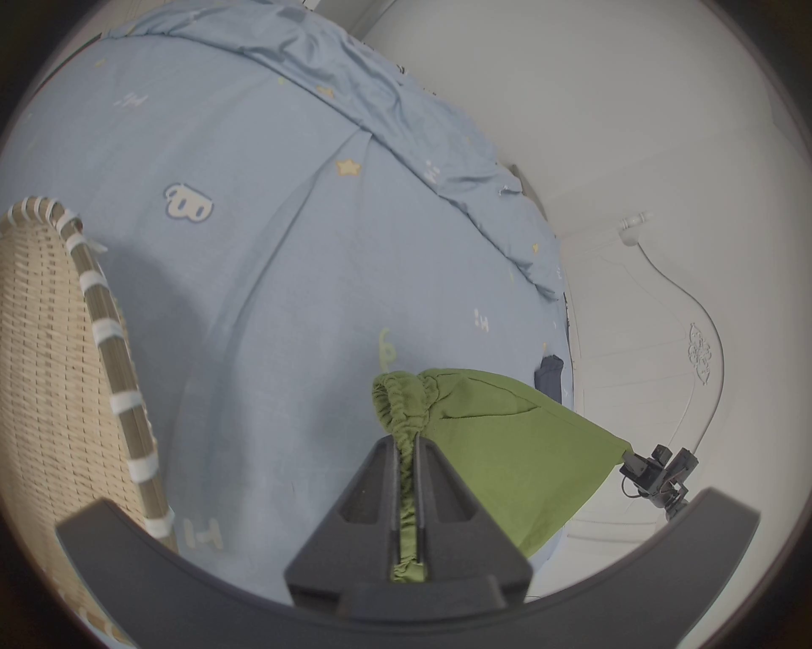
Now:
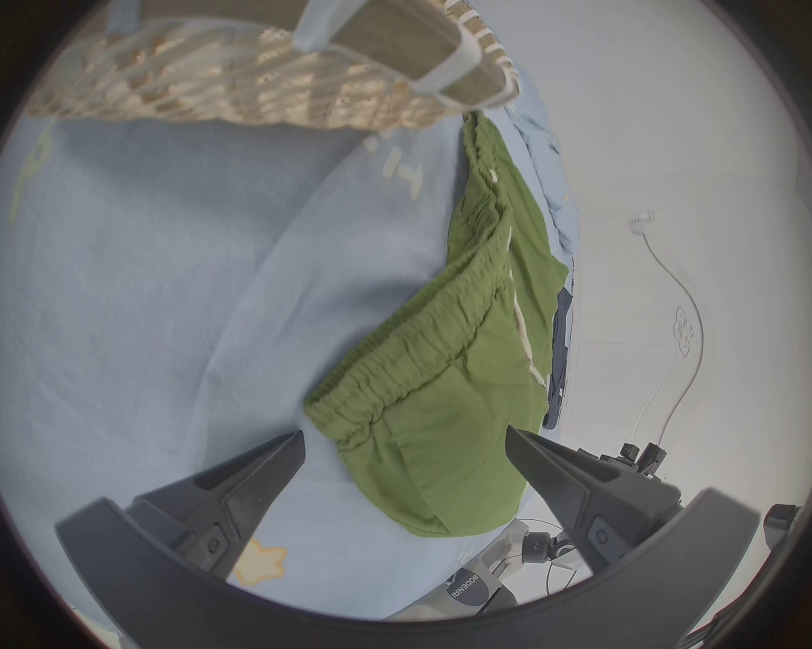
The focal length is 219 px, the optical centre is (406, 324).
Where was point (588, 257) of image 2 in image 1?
[581, 285]
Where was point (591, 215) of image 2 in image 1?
[577, 233]
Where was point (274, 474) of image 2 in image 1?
on the gripper
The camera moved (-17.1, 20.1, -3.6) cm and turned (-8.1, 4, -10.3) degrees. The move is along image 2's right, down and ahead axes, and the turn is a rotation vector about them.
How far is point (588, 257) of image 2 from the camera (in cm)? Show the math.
In image 1: (581, 285)
Lens distortion: too large to triangulate
Depth by eye: about 95.9 cm
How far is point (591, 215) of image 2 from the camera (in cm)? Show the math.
In image 1: (577, 233)
Lens distortion: too large to triangulate
Depth by eye: about 101.1 cm
